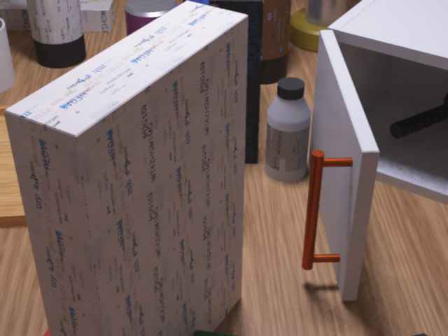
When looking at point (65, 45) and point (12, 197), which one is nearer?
point (12, 197)

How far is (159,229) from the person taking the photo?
1.600ft

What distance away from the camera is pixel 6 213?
0.75m

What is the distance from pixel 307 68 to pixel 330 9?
104 millimetres

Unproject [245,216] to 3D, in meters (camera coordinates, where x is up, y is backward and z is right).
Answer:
(-0.053, -0.771, 0.023)

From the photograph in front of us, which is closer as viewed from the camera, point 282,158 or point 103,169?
point 103,169

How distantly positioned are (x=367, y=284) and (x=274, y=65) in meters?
0.41

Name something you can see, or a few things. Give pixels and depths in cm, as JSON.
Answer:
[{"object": "bolt", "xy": [420, 120], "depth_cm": 85.3}]

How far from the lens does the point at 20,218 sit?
751 millimetres

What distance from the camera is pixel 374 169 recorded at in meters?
0.58

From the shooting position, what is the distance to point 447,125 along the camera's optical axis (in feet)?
2.96

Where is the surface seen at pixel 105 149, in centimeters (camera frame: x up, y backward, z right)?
(1.1, -40.2, -6.8)

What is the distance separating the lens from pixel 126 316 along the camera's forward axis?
48.4 centimetres

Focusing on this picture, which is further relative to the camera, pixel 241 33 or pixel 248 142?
pixel 248 142

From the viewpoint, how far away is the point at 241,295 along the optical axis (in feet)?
2.21

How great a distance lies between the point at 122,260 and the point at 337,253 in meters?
0.28

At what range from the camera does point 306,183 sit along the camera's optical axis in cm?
82.2

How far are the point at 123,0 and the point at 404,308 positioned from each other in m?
0.83
